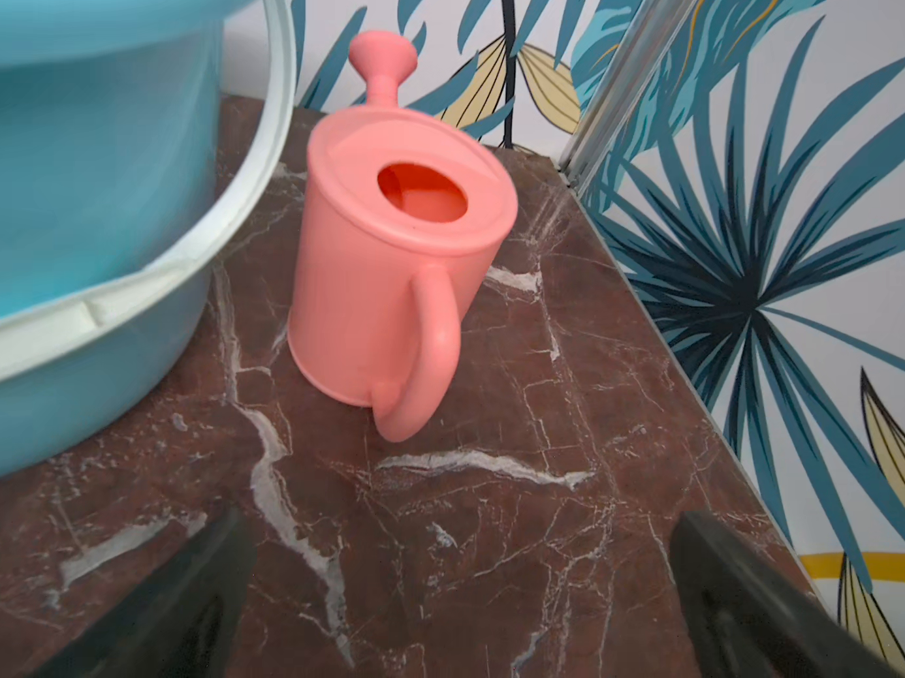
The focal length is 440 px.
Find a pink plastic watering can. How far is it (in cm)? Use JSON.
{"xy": [381, 261], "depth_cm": 17.3}
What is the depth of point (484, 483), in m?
0.239
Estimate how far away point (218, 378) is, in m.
0.226
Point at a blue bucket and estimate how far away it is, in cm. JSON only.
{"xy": [15, 166], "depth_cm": 9.3}
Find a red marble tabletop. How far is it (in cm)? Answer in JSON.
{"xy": [522, 506], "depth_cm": 23.8}
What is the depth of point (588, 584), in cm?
22.3
